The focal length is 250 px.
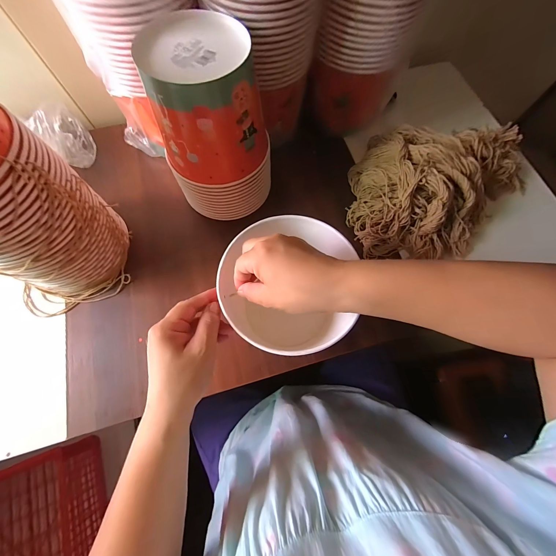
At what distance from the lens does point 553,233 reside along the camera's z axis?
516 millimetres

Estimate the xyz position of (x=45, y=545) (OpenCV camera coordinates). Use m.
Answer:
(-0.578, 0.665, 0.620)

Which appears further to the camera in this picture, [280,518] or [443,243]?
[443,243]

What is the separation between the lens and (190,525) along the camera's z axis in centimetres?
54.7

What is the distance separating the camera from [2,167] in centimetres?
24.1

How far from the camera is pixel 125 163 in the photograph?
0.503 metres

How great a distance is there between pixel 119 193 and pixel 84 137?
0.149m

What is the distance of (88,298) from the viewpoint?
0.407 m

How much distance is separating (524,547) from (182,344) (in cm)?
29.2

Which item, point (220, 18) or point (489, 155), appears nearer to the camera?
point (220, 18)

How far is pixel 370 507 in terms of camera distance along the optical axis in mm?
213

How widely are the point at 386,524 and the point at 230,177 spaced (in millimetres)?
416

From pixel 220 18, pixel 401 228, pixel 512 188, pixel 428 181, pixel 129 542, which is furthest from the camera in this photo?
pixel 512 188

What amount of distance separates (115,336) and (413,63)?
1.606 m

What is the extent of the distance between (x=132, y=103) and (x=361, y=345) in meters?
0.532

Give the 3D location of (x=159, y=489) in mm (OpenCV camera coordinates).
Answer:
(-107, 190, 225)

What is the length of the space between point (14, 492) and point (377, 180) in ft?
3.676

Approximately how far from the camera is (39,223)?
11.27 inches

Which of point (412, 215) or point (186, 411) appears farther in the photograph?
point (412, 215)

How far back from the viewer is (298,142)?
1.620 ft

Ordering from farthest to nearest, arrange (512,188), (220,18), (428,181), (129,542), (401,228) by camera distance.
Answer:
(512,188)
(401,228)
(428,181)
(220,18)
(129,542)

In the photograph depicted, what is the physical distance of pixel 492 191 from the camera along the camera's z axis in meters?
0.465

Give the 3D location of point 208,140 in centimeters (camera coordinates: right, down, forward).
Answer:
(-8.7, -17.3, 31.4)
